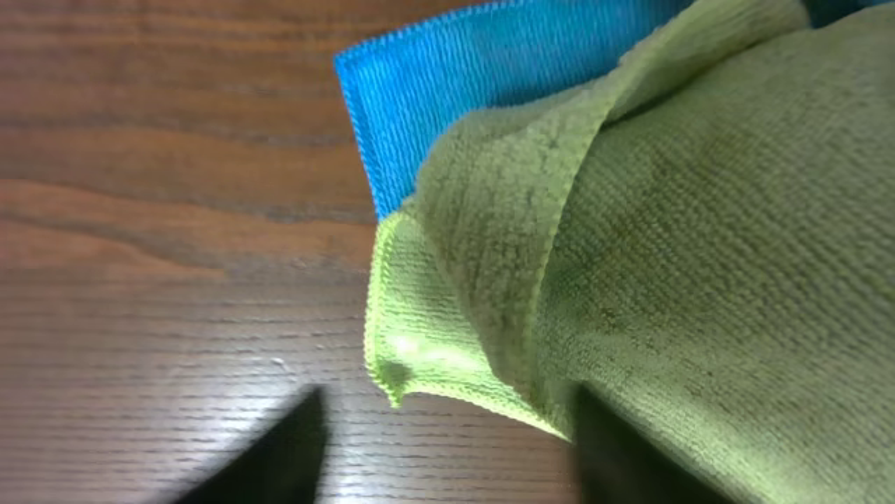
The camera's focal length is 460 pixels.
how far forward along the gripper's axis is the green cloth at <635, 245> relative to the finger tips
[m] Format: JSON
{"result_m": 0.012}
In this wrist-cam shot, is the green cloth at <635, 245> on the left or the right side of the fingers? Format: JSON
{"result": "right"}
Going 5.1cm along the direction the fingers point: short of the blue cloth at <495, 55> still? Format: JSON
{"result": true}
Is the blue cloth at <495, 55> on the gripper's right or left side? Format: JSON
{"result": "right"}
